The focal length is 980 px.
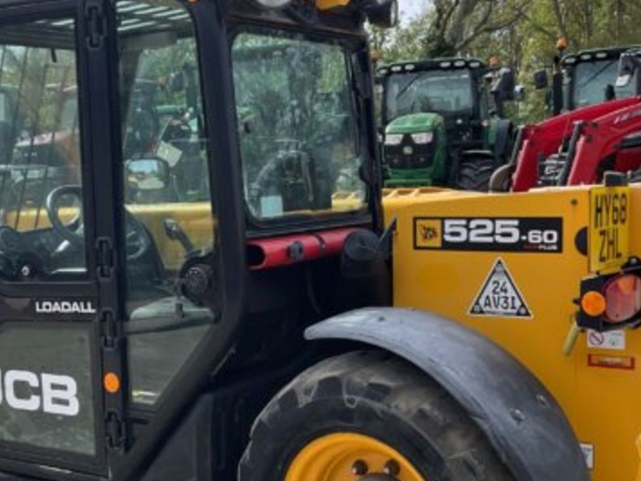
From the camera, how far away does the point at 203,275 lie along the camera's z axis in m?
3.22

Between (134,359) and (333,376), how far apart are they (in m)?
0.82

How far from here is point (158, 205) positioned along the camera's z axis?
3341 millimetres

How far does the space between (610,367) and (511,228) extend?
0.54 metres

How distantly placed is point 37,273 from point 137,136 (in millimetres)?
659

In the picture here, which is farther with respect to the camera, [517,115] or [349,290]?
[517,115]

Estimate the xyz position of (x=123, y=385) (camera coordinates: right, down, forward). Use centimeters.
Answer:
(-69, 51, 341)

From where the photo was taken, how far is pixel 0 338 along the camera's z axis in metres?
3.67

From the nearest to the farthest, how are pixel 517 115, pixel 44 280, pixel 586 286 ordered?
pixel 586 286, pixel 44 280, pixel 517 115

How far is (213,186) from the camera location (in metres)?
3.18

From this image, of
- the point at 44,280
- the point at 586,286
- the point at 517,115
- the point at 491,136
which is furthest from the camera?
the point at 517,115

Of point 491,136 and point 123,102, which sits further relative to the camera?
point 491,136

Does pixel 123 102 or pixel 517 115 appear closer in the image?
pixel 123 102

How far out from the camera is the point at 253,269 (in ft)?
10.5

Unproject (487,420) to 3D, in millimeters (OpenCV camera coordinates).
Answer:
(468, 504, 2749)

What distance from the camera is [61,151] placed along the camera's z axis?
3.49 metres

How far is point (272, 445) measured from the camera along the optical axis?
9.92ft

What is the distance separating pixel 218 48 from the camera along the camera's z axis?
3166 mm

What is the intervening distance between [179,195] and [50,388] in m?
0.92

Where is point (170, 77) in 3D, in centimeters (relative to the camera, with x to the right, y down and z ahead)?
(-50, -54, 330)

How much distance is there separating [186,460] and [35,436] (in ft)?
2.38

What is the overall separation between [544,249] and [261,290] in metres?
0.93

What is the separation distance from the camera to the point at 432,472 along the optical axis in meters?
2.79
